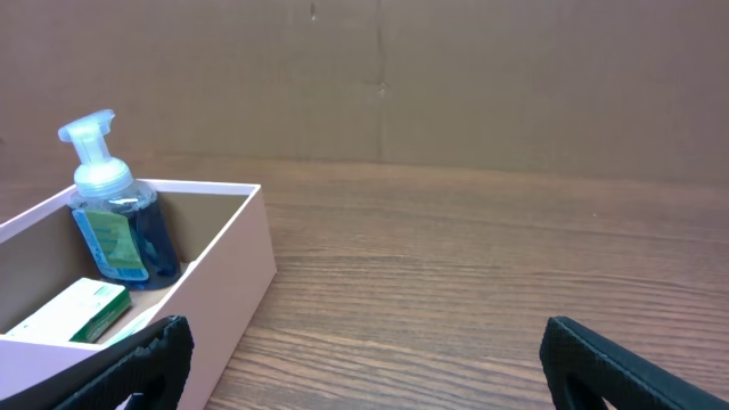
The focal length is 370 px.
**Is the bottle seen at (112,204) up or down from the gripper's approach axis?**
down

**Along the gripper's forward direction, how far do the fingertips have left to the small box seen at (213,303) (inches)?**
6 inches

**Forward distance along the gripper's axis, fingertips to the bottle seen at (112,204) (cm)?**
22 centimetres

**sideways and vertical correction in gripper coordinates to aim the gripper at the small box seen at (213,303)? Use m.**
0.11 metres to the left, then 0.11 metres down

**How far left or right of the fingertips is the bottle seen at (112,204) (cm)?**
22 centimetres to the left

